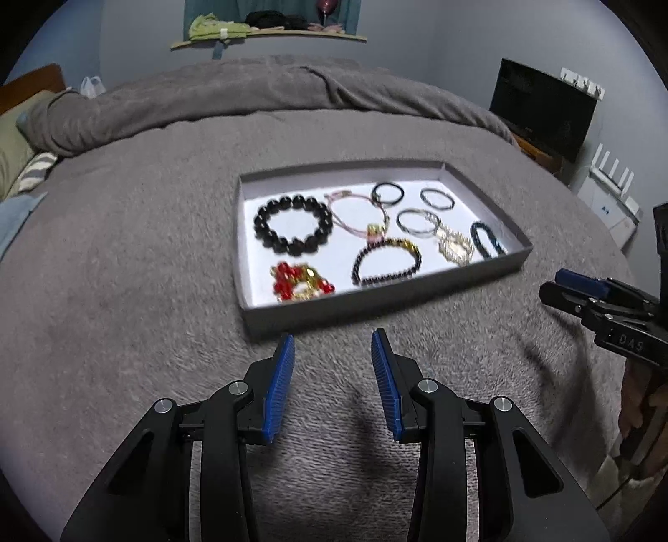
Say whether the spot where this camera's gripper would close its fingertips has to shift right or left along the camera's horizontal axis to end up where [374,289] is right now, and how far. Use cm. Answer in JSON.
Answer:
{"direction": "right", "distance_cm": 2.7}

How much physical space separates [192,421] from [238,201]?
226 millimetres

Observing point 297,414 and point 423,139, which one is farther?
point 423,139

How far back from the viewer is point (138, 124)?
18.18 inches

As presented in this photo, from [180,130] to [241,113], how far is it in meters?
0.17

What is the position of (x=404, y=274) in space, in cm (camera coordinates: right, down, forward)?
(6.2, -0.1, 22.2)

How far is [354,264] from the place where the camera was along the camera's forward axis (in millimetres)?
228

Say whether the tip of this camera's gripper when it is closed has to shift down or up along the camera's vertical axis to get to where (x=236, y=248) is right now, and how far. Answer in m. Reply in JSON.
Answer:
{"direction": "up", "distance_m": 0.056}

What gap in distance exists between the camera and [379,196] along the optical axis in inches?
11.93

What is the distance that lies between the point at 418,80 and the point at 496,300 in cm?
263.9

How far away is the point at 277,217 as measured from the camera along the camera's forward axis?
267mm

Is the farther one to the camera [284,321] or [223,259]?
[223,259]

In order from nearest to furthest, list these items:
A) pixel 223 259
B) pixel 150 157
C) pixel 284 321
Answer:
1. pixel 284 321
2. pixel 223 259
3. pixel 150 157

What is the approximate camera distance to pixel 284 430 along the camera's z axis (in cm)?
13.1

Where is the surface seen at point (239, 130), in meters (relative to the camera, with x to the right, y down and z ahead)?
(-0.202, -0.308, 0.457)

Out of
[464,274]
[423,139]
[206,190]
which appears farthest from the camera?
[423,139]

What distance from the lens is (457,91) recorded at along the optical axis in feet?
5.31

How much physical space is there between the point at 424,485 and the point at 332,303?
0.427 feet

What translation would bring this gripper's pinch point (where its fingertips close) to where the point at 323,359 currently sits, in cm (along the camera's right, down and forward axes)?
(-0.7, 2.1, 3.5)

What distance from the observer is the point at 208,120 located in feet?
1.65

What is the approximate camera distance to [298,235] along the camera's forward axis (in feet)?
0.81

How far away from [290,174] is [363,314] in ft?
0.62

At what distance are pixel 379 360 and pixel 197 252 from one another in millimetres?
203

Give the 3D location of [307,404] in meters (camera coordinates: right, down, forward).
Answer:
(-0.016, 0.079, 0.144)

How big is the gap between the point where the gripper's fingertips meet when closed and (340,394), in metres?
0.04

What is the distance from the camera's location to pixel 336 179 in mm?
305

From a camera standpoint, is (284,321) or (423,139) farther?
(423,139)
